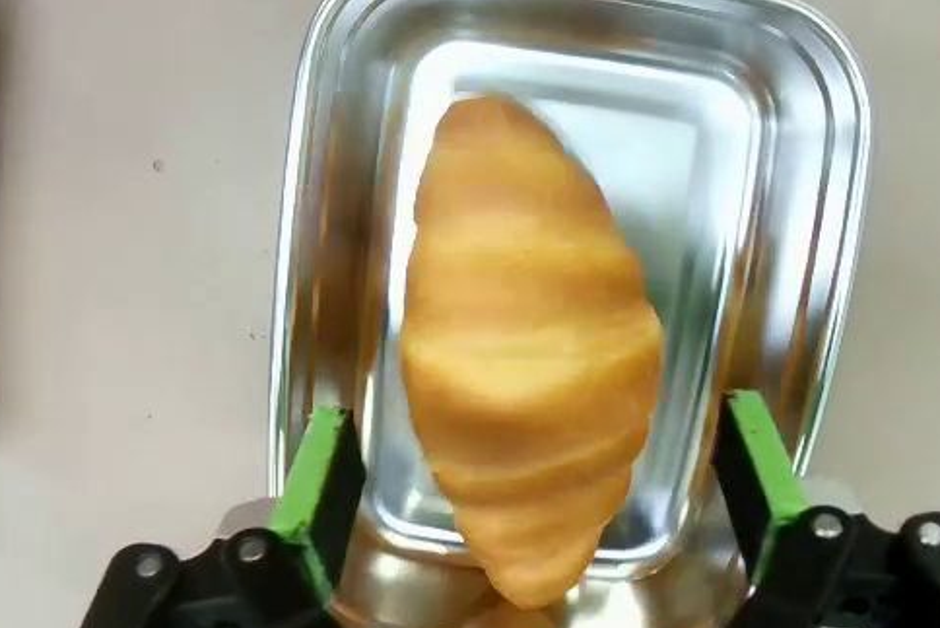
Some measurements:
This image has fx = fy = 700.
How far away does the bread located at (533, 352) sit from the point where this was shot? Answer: approximately 15.4 centimetres
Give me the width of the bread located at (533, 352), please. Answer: approximately 6.3 centimetres
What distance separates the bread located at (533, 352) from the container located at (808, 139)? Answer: approximately 8.6 centimetres
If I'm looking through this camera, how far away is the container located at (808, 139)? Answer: approximately 16.2 centimetres
